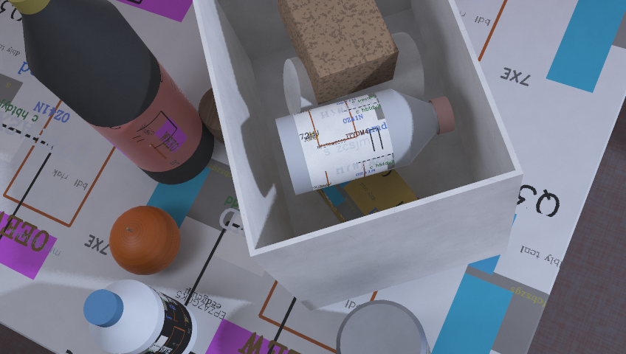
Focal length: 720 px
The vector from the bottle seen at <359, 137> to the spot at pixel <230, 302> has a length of 10 inches.
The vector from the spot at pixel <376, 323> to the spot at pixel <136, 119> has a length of 11 inches.
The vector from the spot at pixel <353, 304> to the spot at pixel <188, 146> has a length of 9 inches.
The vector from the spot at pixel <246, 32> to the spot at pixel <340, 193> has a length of 9 inches.
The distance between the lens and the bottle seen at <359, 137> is 23 inches.
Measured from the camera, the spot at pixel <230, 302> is 29 inches away.
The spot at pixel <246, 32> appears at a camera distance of 31 inches.
